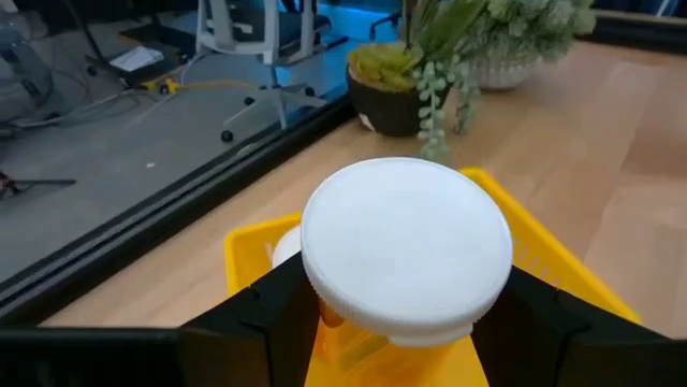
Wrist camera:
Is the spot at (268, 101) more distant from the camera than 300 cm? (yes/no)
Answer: No.
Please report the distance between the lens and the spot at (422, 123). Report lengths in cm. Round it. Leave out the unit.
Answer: 30
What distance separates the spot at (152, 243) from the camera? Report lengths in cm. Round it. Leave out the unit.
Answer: 25
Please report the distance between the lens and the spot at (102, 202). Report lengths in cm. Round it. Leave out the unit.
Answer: 161
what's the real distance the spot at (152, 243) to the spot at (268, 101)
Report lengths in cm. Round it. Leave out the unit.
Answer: 211
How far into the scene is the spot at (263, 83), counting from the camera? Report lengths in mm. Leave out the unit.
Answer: 2473
